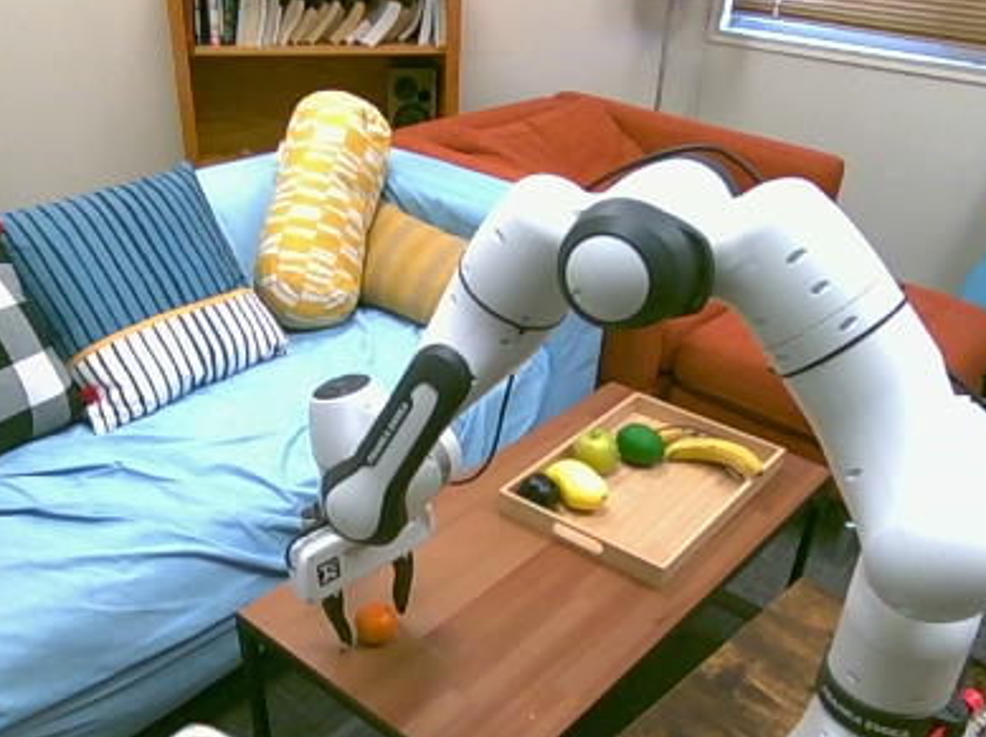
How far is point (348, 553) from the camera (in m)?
1.208
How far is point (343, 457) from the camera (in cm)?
112.5
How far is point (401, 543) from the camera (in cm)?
125.7
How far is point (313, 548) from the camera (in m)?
1.168
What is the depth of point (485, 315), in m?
0.924
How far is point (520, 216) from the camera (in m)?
0.876
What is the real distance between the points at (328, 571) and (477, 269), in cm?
43.6
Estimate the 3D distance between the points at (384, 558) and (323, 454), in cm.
17.9
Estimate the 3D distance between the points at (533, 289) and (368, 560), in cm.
45.7
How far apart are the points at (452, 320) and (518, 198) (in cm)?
12.6
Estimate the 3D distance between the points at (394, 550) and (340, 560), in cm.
8.1
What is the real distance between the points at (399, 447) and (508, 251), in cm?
21.8
